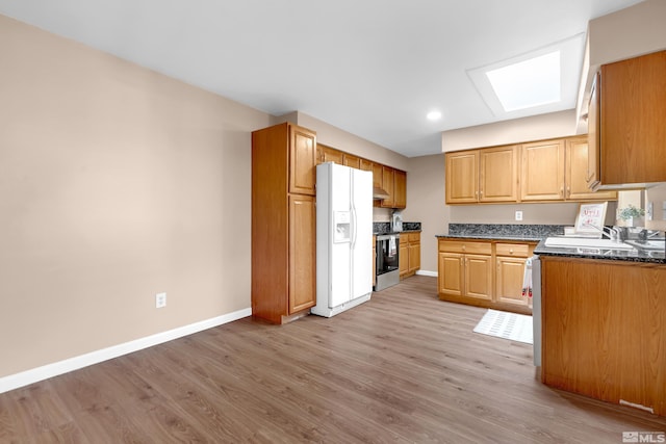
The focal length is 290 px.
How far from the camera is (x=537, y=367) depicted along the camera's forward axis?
2.28 m

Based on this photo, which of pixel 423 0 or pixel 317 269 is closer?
pixel 423 0

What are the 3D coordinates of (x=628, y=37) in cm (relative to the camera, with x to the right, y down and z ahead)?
(194, -121, 193)

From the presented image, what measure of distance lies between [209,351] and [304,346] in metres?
0.83

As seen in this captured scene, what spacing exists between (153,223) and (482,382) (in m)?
3.02

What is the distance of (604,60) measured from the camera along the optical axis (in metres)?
2.02

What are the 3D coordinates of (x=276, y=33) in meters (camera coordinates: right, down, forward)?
(-0.42, -1.40, 2.19)

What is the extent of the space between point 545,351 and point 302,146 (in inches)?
115

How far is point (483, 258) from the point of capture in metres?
3.94

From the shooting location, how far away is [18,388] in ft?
6.64

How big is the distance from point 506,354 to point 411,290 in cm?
222

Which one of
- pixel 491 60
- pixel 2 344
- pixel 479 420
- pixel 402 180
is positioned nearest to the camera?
pixel 479 420

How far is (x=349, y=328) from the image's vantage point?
316 centimetres

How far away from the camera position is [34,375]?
2.09m

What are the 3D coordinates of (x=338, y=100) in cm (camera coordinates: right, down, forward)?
(7, -140, 337)

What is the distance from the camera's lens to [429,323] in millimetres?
3264

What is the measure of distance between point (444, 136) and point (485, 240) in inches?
67.3

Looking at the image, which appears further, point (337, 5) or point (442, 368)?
point (442, 368)

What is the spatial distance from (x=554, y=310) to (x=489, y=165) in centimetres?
276

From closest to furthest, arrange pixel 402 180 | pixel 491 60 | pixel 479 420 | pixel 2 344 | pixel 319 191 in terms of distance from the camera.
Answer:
pixel 479 420, pixel 2 344, pixel 491 60, pixel 319 191, pixel 402 180

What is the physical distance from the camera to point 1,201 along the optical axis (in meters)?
1.99

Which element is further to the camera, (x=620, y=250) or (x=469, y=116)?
(x=469, y=116)

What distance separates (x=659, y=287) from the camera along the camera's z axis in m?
1.71
